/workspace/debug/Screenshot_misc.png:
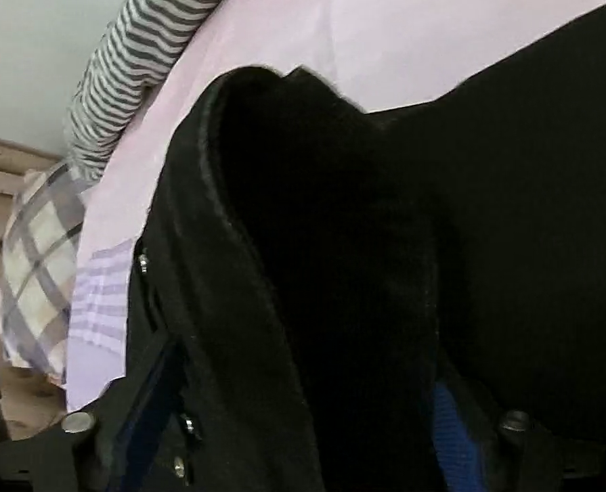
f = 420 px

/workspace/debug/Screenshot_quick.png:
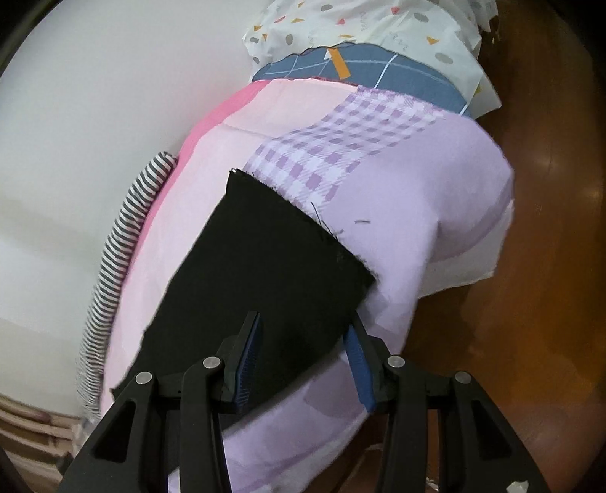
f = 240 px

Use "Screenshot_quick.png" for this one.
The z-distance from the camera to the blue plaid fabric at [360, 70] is 10.8 inches.
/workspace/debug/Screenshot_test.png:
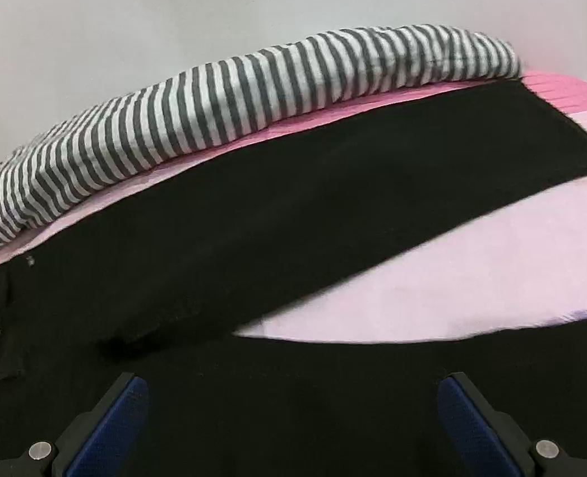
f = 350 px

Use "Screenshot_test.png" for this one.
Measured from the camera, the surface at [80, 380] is 7.9 inches away.
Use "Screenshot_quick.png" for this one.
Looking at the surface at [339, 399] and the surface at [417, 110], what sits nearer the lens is the surface at [339, 399].
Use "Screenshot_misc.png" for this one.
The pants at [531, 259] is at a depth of 3.8 inches.
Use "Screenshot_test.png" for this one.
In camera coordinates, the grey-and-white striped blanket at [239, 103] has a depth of 13.7 inches.
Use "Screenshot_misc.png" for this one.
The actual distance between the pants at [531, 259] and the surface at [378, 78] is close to 4.3 inches.
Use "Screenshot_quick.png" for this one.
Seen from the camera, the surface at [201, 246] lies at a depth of 9.5 inches.
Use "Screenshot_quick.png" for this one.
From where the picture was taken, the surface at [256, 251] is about 7.1 inches away.
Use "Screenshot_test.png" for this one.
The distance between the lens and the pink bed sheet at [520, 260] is 8.0 inches.
